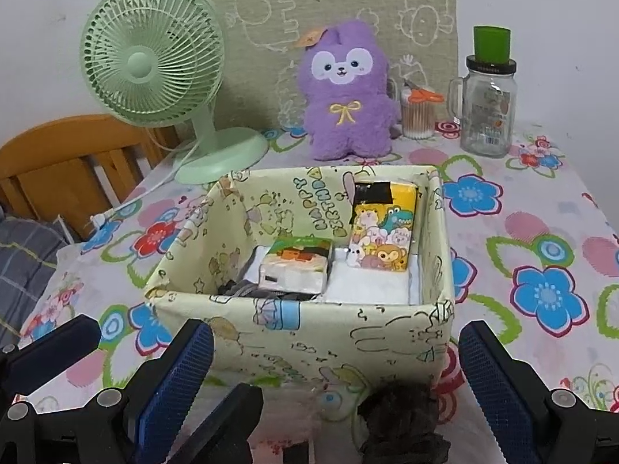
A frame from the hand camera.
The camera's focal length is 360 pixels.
Of the yellow cartoon tissue pack near 384,205 and the yellow-green cartoon-print fabric box near 288,340, the larger object in real life is the yellow-green cartoon-print fabric box.
In this shot, the vertical image direction of the green desk fan near 154,36 with respect to the yellow-green cartoon-print fabric box near 288,340 is up.
to get centred horizontally in the frame, the green desk fan near 154,36 needs to go right.
In this shot, the vertical image direction of the yellow cartoon tissue pack near 384,205 with respect to the yellow-green cartoon-print fabric box near 288,340 is up.
